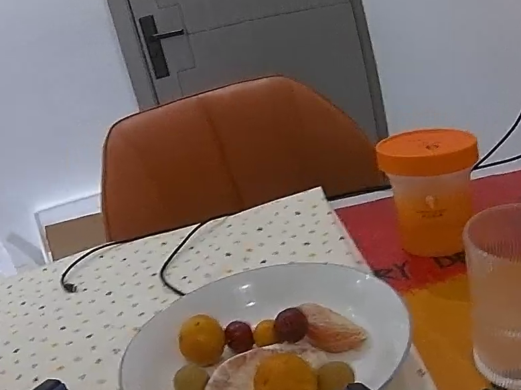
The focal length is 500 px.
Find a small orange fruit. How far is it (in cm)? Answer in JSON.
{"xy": [286, 383], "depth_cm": 28.7}
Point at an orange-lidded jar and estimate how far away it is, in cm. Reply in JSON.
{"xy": [427, 166], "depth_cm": 39.4}
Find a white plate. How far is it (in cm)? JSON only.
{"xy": [252, 296], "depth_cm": 41.3}
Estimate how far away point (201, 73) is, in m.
1.66
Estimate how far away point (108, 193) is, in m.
0.72
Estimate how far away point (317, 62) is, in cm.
164.3
